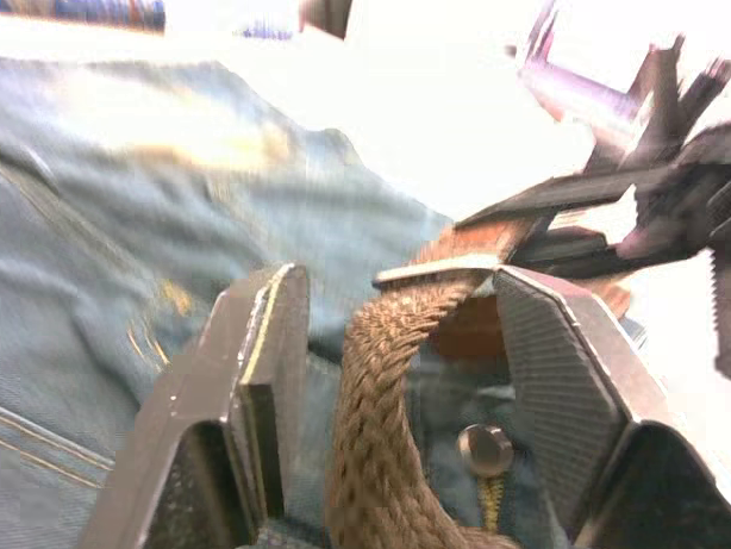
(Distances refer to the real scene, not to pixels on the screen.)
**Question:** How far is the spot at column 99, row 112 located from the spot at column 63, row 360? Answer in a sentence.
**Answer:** A straight line from the spot at column 99, row 112 to the spot at column 63, row 360 would be 223 mm long.

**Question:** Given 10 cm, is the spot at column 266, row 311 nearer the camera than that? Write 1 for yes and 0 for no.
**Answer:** 1

